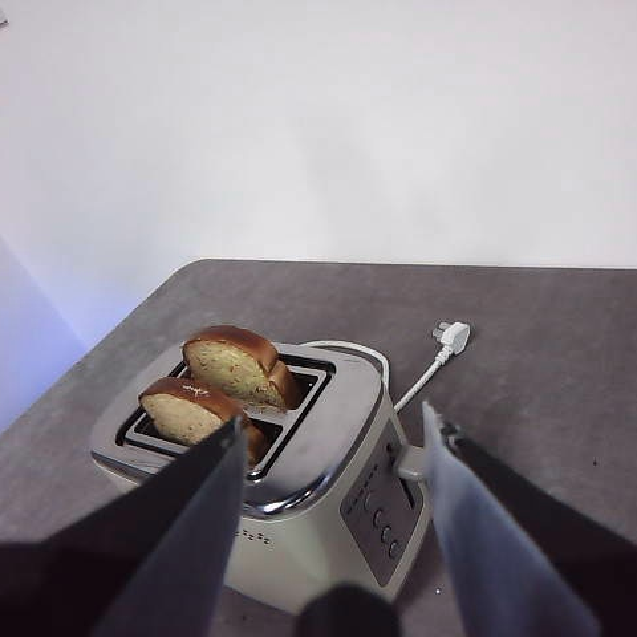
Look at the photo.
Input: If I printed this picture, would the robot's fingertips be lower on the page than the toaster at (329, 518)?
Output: no
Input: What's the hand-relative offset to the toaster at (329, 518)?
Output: 0.5cm left; 20.3cm down; 21.5cm forward
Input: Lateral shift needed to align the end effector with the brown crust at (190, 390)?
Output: 11.1cm left
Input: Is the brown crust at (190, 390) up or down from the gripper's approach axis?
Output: down
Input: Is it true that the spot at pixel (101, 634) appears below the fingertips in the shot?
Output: yes
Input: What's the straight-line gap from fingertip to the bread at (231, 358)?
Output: 37.4cm
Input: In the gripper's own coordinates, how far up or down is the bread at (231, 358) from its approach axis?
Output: 14.0cm down
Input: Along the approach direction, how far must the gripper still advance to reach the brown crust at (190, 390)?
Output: 28.6cm
